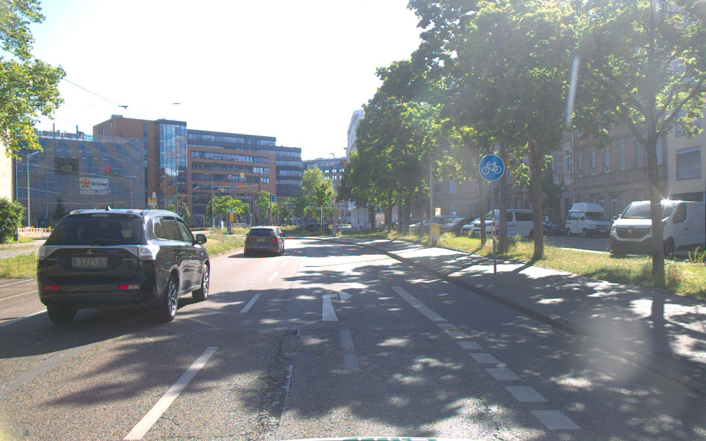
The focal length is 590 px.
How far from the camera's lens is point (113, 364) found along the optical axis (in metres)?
6.79

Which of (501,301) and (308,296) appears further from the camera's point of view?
(308,296)

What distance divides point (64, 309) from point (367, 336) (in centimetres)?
398

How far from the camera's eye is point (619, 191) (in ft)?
152

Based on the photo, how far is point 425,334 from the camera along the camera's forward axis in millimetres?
8334

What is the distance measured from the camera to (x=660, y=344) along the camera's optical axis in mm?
7445

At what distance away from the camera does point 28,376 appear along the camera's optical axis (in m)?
6.21

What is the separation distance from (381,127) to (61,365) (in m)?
38.7

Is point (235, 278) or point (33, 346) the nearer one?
point (33, 346)

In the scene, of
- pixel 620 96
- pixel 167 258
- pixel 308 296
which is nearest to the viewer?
pixel 167 258

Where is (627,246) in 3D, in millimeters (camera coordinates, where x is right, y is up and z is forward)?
(9161, -966, 20242)

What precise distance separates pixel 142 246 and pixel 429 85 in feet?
53.9

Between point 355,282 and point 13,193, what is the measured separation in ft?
143

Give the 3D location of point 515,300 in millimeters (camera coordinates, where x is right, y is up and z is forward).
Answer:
(3030, -1539, 11497)

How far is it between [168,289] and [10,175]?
180ft

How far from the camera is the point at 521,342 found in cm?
784

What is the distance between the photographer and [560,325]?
9.07 metres

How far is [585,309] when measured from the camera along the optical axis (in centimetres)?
1001

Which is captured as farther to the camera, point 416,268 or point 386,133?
point 386,133

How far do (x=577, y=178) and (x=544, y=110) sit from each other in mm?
37960

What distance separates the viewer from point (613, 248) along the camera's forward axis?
20.6 meters

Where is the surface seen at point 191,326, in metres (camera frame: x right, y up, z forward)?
(-2.54, -1.59, 9.01)

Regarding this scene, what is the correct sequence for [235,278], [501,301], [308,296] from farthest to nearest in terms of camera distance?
[235,278], [308,296], [501,301]
